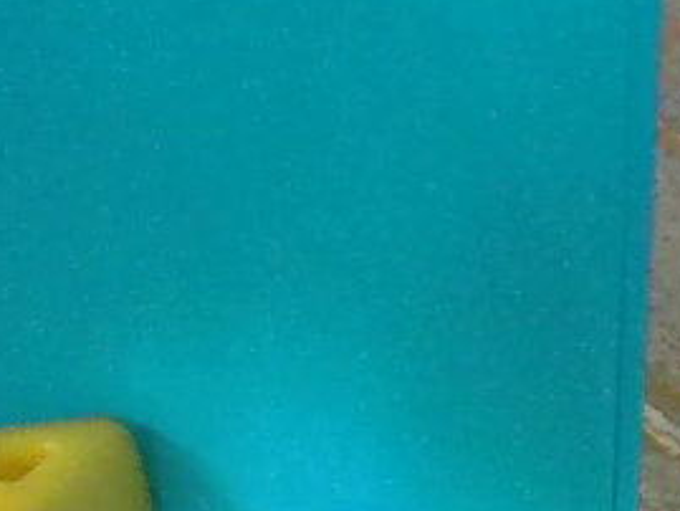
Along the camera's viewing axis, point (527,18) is 6.8cm out.
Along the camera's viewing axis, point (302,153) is 8.2cm out.
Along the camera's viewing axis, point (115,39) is 9.0cm out.
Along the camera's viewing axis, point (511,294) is 7.5cm out.
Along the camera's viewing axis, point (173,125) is 8.9cm out.
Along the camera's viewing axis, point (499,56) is 7.0cm out.
